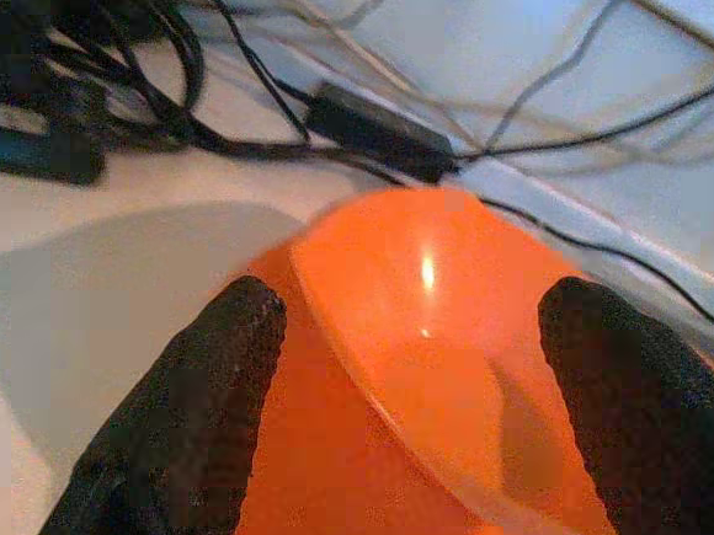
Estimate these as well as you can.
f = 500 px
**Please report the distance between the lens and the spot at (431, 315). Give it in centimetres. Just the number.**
26.2

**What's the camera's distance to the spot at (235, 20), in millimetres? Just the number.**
455

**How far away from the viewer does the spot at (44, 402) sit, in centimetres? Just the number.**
16.2

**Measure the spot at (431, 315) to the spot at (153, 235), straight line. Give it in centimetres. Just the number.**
14.6

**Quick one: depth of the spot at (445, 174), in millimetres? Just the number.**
462

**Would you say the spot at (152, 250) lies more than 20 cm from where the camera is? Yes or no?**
yes

